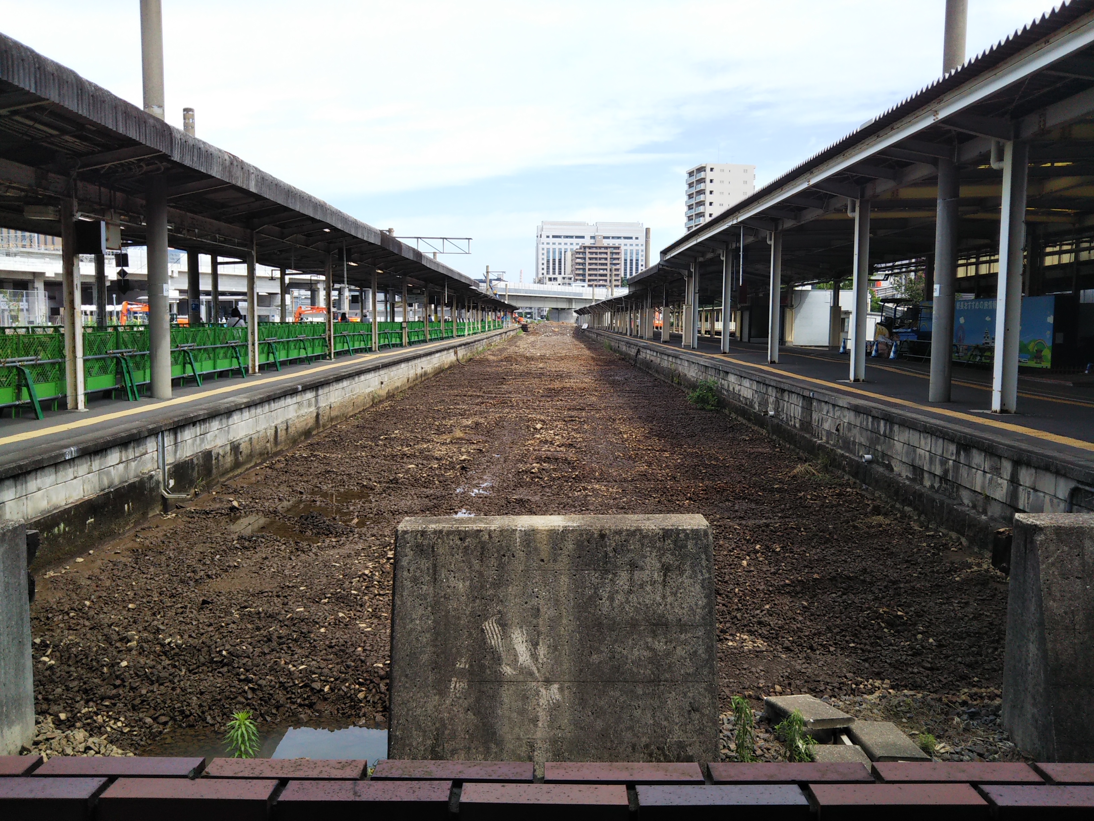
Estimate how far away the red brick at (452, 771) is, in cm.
127.1
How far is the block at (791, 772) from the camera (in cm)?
127.3
